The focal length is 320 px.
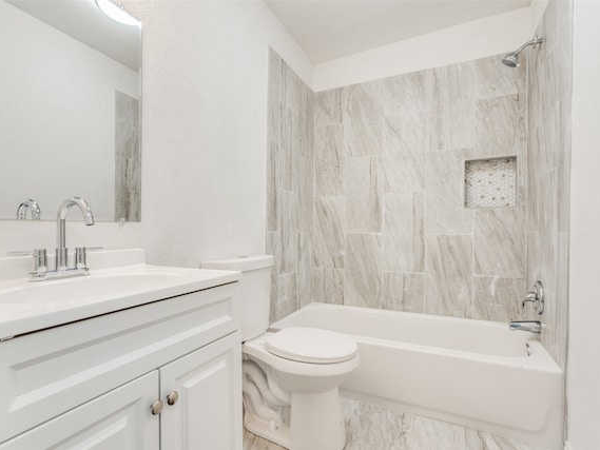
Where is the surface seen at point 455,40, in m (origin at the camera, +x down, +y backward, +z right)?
(-1.36, -2.38, 1.14)

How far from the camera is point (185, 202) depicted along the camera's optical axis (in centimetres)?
147

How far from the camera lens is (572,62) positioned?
1.42 m

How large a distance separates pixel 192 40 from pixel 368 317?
2173 mm

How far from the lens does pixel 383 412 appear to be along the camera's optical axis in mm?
1832

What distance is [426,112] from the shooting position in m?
2.46

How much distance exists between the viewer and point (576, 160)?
1.38m

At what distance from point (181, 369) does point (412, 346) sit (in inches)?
54.9

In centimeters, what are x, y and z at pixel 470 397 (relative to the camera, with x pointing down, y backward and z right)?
(89, -166, 88)

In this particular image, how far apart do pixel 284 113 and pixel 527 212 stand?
1796 millimetres

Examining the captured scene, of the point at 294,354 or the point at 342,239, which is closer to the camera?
the point at 294,354

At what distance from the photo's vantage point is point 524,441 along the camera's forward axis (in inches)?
62.6

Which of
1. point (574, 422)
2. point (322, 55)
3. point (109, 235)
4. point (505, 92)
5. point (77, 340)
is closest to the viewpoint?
point (77, 340)

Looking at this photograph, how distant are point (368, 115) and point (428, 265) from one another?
1295 mm

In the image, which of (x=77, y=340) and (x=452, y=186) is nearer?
(x=77, y=340)

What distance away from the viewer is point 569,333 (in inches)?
56.1

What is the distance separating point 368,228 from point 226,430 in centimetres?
194

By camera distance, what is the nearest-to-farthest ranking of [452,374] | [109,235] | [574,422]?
[109,235] < [574,422] < [452,374]

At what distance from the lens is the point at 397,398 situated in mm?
1817

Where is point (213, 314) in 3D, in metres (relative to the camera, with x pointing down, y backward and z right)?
(0.27, -0.95, -0.26)

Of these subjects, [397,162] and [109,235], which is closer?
[109,235]

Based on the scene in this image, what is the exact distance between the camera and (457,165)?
237 cm

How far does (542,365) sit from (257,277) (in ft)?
4.77
